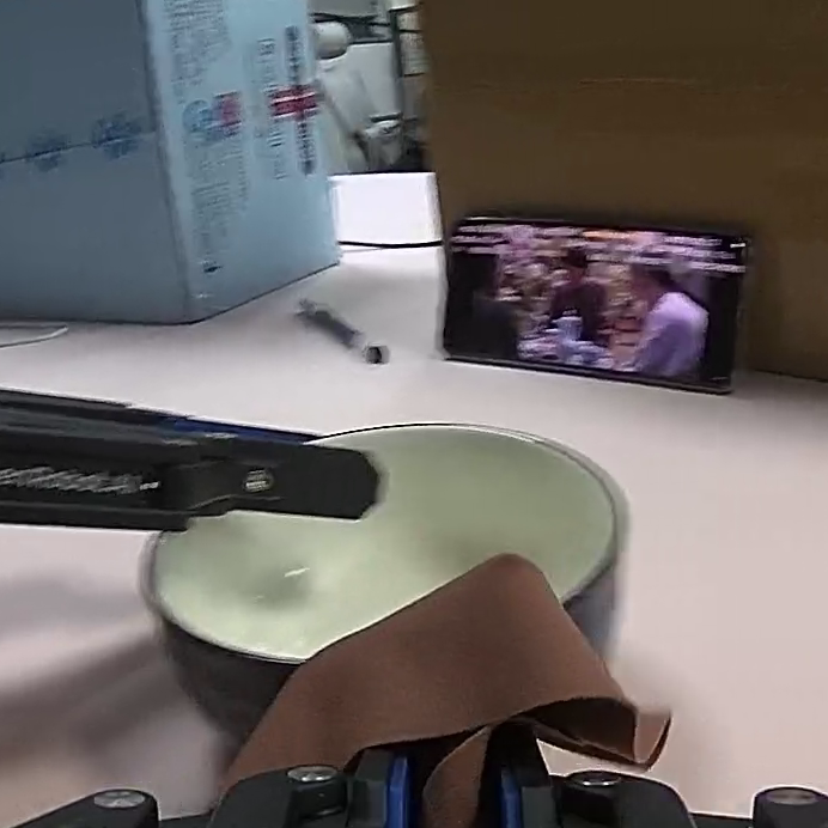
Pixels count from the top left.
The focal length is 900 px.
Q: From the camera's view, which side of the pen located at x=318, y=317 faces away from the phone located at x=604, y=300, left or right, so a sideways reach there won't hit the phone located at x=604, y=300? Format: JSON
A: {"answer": "left"}
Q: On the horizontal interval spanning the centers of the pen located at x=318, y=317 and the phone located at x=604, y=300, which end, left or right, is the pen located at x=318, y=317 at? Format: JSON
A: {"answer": "left"}
